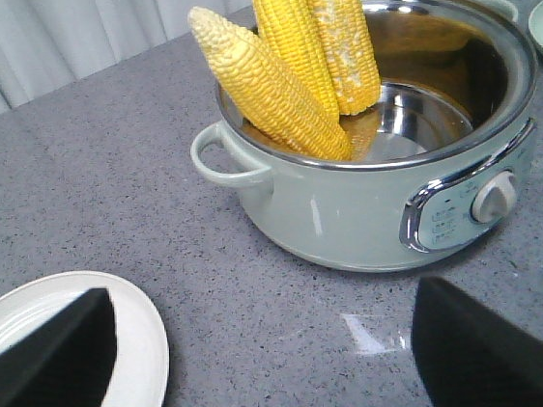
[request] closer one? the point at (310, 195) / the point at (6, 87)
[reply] the point at (310, 195)
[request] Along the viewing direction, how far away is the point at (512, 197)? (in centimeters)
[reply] about 31.5 centimeters
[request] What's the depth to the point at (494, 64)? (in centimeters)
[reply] about 36.9 centimeters
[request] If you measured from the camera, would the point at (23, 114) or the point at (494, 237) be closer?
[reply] the point at (494, 237)
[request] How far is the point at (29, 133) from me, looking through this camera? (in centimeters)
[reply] about 60.9 centimeters
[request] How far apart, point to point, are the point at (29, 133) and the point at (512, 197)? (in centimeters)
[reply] about 55.8 centimeters
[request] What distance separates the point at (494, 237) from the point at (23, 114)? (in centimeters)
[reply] about 59.0 centimeters
